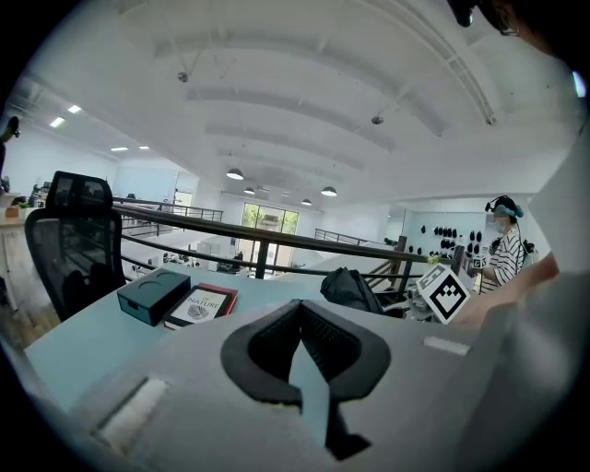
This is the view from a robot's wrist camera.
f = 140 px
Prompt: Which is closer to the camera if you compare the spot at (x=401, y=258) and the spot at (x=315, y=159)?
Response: the spot at (x=401, y=258)

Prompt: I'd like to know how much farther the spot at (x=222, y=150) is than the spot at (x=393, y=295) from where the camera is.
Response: 10.3ft

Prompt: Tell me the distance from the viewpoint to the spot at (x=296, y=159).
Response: 14.9ft

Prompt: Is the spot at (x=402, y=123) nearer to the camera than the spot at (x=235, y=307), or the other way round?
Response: the spot at (x=235, y=307)

